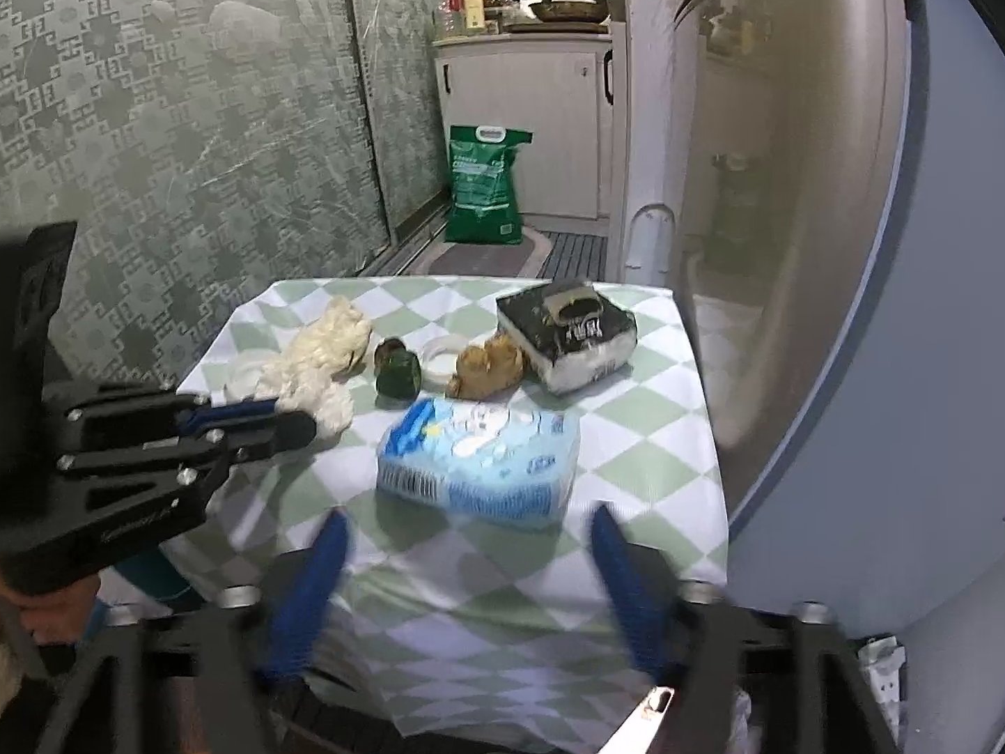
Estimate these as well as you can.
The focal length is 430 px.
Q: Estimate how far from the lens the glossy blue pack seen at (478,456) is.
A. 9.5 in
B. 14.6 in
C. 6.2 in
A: C.
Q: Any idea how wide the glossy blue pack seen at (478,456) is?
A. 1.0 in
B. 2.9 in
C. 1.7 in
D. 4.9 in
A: B.
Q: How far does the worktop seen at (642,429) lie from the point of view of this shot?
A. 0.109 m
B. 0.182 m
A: B.
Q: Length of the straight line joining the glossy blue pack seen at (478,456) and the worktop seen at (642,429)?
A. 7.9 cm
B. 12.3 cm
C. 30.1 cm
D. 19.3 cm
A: A.
